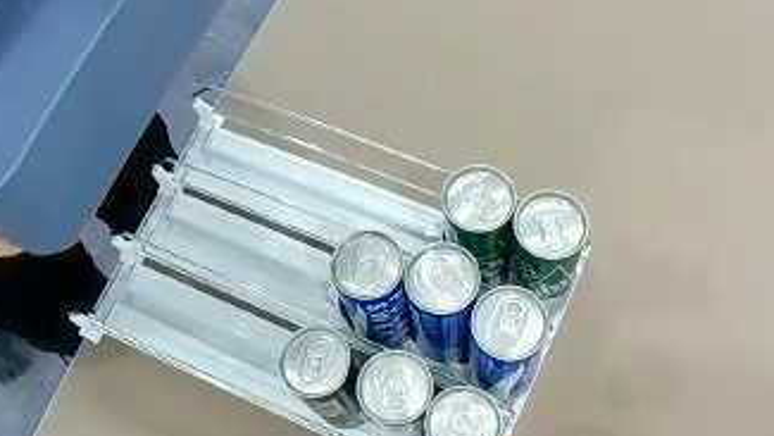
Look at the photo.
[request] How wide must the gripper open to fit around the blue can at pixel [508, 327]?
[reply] 1.8 inches
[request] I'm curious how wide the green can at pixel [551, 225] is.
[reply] 1.9 inches
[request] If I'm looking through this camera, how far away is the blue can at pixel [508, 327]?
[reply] 21.9 inches
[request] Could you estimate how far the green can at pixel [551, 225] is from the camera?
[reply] 22.5 inches
